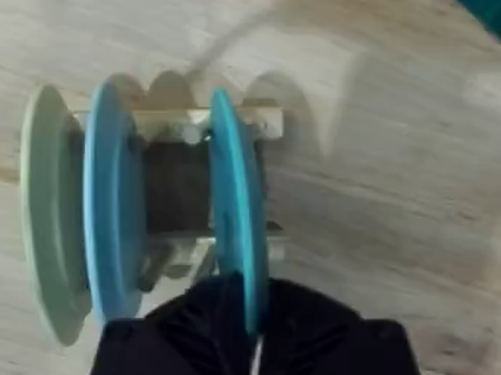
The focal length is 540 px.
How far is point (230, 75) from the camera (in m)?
0.281
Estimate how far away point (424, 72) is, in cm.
27.6
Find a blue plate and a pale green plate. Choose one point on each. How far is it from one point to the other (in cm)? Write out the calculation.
Blue plate: at (114, 195), depth ≈ 19.9 cm
Pale green plate: at (53, 135), depth ≈ 20.6 cm
Difference in the image plane ≈ 3.5 cm
Depth difference = 20.6 - 19.9 = 0.7 cm
Total distance = √(difference in the image plane² + depth difference²) = √(3.5² + 0.7²) = 3.6 cm
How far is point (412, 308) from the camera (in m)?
0.316
